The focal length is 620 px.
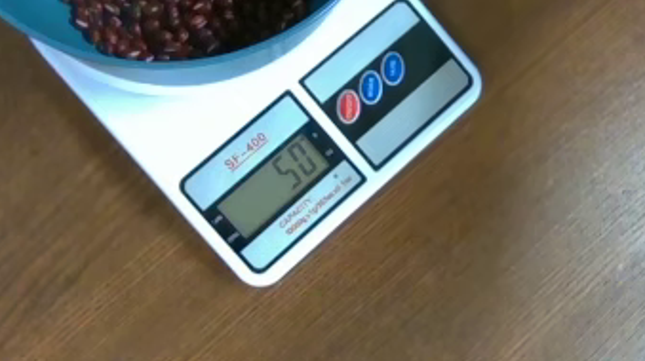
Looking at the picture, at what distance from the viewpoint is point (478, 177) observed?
31.3 cm

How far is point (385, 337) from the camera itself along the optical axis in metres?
0.293

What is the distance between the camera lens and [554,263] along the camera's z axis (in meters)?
0.307

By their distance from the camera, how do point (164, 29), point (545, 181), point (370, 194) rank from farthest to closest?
point (545, 181) > point (370, 194) > point (164, 29)

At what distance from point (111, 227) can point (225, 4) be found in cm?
11.7

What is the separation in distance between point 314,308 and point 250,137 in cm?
8.7

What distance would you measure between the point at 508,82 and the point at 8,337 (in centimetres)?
27.6

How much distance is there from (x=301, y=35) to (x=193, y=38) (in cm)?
6.0

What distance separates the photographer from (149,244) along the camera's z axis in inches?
11.60

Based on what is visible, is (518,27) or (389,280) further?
(518,27)

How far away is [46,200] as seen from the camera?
29.6cm

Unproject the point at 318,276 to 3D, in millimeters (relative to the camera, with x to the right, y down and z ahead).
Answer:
(-2, 47, 297)

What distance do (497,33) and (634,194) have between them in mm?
110

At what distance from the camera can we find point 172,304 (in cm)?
29.0

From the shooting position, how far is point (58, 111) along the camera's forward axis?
1.001ft

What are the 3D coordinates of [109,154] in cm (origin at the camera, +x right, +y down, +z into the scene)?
(-10.4, -1.2, 30.2)

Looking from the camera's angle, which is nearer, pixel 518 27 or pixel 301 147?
pixel 301 147

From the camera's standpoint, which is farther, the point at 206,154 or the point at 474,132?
the point at 474,132

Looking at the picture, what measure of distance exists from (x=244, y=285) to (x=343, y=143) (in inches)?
3.25

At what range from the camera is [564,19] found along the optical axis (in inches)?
13.17

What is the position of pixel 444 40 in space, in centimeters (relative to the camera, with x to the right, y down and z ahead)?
(5.9, -6.8, 30.6)

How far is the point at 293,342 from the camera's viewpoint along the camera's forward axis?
0.290m

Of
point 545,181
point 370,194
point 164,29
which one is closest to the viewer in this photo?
point 164,29
